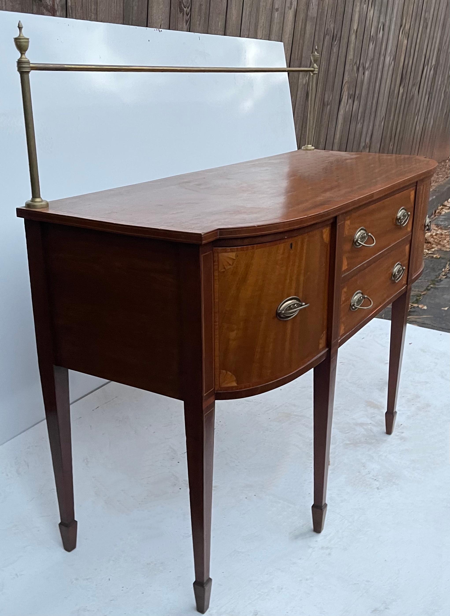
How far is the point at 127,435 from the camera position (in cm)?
208

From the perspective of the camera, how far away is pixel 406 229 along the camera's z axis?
192 cm

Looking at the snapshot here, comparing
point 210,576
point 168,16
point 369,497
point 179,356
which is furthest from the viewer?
point 168,16

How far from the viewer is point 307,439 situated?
212cm

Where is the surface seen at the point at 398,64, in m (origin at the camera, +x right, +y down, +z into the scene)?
(1.43, -2.01, 5.20)

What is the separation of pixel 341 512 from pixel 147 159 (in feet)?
4.57

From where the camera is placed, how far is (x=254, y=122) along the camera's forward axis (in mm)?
2875

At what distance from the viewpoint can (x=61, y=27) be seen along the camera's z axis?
196 centimetres

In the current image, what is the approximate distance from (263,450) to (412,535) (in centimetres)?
54

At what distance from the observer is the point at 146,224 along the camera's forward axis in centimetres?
119

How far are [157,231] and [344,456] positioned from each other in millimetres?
1204

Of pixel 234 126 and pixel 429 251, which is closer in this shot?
pixel 234 126

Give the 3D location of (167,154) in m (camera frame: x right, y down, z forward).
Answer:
(-0.22, -0.59, 2.40)

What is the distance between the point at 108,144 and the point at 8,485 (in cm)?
115

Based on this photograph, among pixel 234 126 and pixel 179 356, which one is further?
pixel 234 126

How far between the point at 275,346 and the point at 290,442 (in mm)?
861

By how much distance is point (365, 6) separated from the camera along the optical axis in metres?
4.18

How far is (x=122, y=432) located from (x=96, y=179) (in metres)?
0.86

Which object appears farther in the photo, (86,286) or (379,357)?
(379,357)

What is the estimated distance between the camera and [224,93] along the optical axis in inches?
105

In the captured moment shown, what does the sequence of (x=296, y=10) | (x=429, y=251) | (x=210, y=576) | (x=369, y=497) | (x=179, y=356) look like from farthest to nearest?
(x=429, y=251)
(x=296, y=10)
(x=369, y=497)
(x=210, y=576)
(x=179, y=356)

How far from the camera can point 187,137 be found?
8.16 ft

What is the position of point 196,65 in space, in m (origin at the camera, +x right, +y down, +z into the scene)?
(-0.11, -0.97, 2.51)
